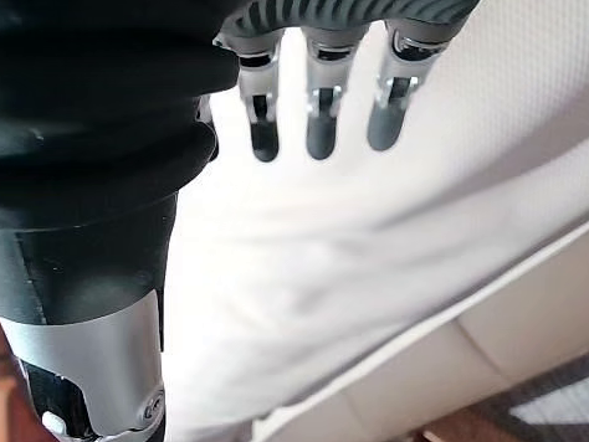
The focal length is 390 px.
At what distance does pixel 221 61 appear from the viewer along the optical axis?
66 mm

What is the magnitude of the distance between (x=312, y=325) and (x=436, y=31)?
329 mm

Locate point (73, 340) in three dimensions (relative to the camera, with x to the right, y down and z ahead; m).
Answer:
(-0.039, 0.021, 0.066)

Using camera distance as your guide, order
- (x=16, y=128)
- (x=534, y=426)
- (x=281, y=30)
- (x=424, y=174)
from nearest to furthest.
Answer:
(x=16, y=128), (x=281, y=30), (x=424, y=174), (x=534, y=426)

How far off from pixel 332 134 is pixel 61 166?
0.457 feet

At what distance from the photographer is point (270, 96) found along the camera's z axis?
0.482 ft

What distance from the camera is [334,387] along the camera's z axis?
54.7cm

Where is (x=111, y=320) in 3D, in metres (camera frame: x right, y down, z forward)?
(-0.033, 0.018, 0.068)

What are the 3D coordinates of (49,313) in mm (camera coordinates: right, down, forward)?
(-41, 16, 63)

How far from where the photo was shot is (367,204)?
0.296m

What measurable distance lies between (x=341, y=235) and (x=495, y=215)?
0.110 metres

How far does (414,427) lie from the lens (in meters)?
0.480

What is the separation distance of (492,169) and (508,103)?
1.64 inches

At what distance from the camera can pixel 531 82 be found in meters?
0.228

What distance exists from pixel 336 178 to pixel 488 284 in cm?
18.8

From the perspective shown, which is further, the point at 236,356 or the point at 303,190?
the point at 236,356

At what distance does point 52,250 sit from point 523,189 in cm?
29.5

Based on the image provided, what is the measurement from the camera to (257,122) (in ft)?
0.510

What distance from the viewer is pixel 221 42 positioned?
0.119 m

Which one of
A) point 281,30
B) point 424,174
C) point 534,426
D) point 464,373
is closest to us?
point 281,30

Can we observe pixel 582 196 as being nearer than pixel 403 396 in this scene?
Yes

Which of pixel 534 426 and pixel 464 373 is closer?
pixel 464 373

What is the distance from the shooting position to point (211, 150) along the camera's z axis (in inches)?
2.85
